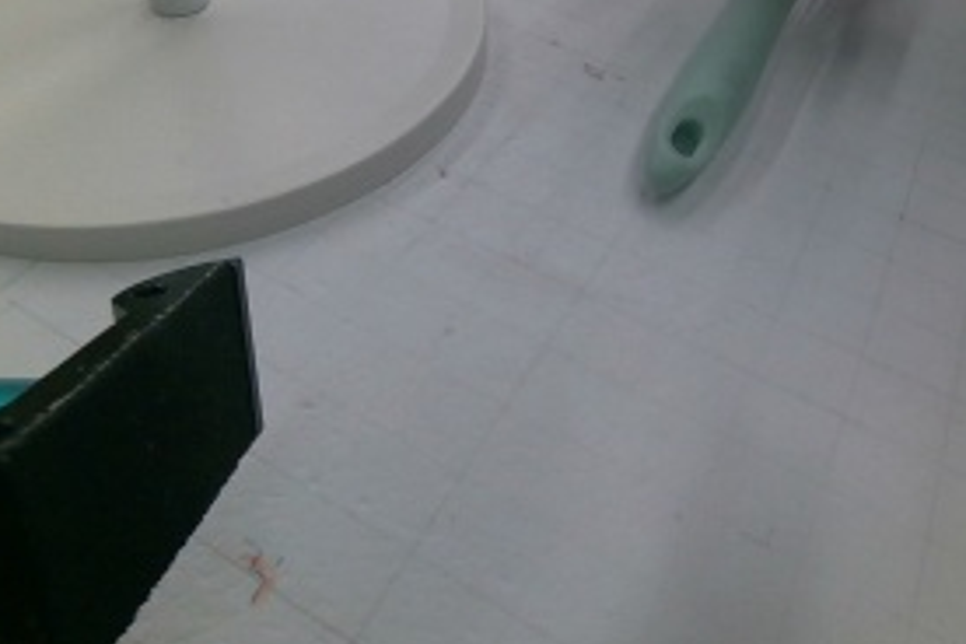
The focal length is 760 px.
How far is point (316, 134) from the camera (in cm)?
21.9
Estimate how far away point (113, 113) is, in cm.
21.9
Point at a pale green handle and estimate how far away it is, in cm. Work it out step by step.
Location: (715, 82)
Edges: (691, 55), (752, 90)
Size in the image = √((752 − 691)² + (90 − 55)²) = 70 px
Real size ≈ 2.2 cm
Distance from the camera = focal length × real size ÷ size in the image = 760 × 2.2 ÷ 70 = 23.9 cm
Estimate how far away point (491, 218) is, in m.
0.218
